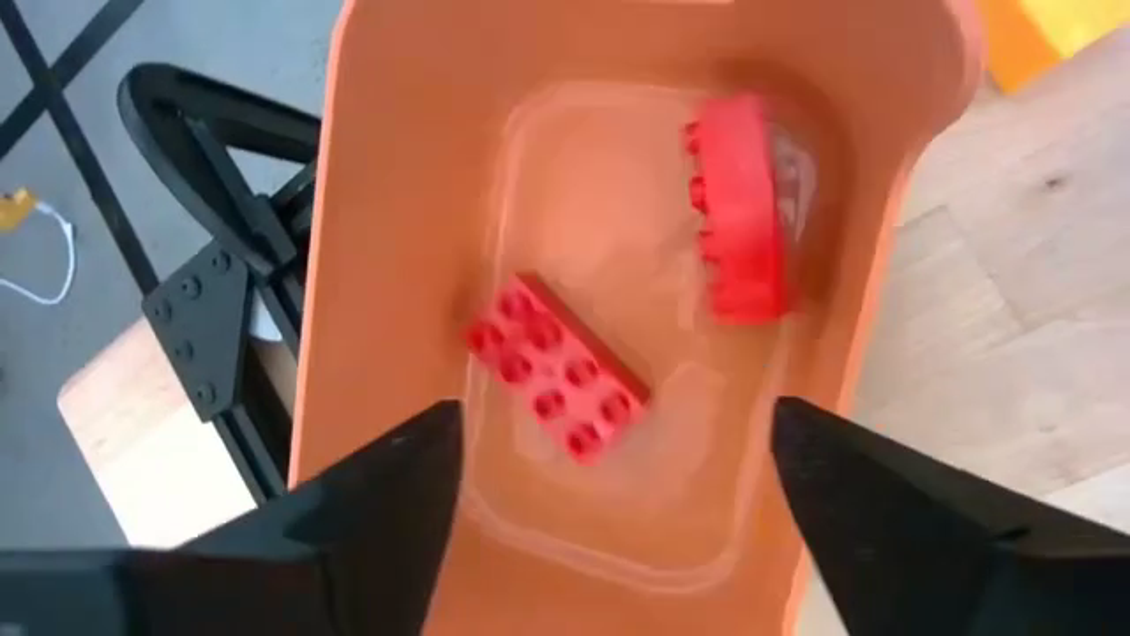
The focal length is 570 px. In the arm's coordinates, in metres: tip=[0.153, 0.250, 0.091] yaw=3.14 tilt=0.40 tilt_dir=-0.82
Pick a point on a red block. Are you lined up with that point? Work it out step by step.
Red block: at (542, 354)
Going straight down, the gripper lands at: (672, 364)
Offset right in the image ≈ -0.041 m
Offset up in the image ≈ 0.004 m
Image right, in the arm's axes = (cos(yaw), sin(yaw)) = (cos(3.14), sin(3.14)) = (-1.000, 0.002)
Image up, in the arm's axes = (-sin(yaw), cos(yaw)) = (-0.002, -1.000)
Move = offset right × image right + offset up × image up = -0.041 × (-1.000, 0.002) + 0.004 × (-0.002, -1.000) = (0.041, -0.004) m
New position = tip + move = (0.153, 0.250) + (0.041, -0.004) = (0.194, 0.246) m
Length of the move = √(0.041² + (-0.004)²) = 0.041 m
Lined up (within 0.02 m)? 0.041 ≥ 0.02, so no
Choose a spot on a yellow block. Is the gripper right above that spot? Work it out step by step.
Yellow block: at (1037, 29)
Going straight down, the gripper lands at: (672, 364)
Offset right in the image ≈ 0.101 m
Offset up in the image ≈ 0.098 m
Image right, in the arm's axes = (cos(yaw), sin(yaw)) = (cos(3.14), sin(3.14)) = (-1.000, 0.002)
Image up, in the arm's axes = (-sin(yaw), cos(yaw)) = (-0.002, -1.000)
Move = offset right × image right + offset up × image up = 0.101 × (-1.000, 0.002) + 0.098 × (-0.002, -1.000) = (-0.101, -0.098) m
New position = tip + move = (0.153, 0.250) + (-0.101, -0.098) = (0.052, 0.152) m
Length of the move = √((-0.101)² + (-0.098)²) = 0.141 m
Lined up (within 0.02 m)? 0.141 ≥ 0.02, so no
